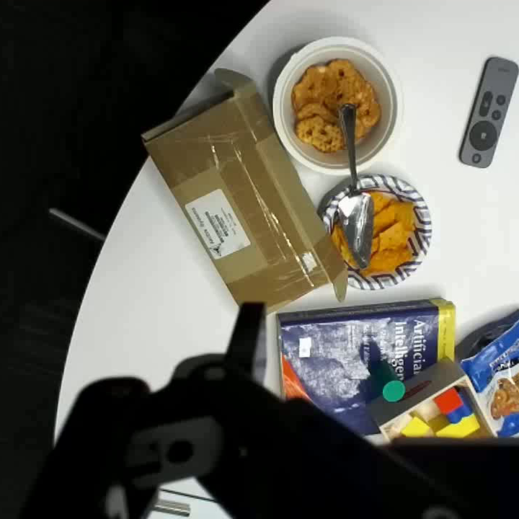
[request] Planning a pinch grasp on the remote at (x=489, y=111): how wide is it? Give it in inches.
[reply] Something like 1.9 in.
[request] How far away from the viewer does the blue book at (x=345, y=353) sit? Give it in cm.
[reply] 71.5 cm from the camera.
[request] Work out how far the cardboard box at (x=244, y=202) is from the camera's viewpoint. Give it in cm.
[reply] Depth: 62.2 cm.
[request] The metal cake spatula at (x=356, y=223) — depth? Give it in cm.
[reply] Maybe 69.0 cm.
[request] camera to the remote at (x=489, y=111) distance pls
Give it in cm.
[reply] The camera is 68.9 cm from the remote at (x=489, y=111).
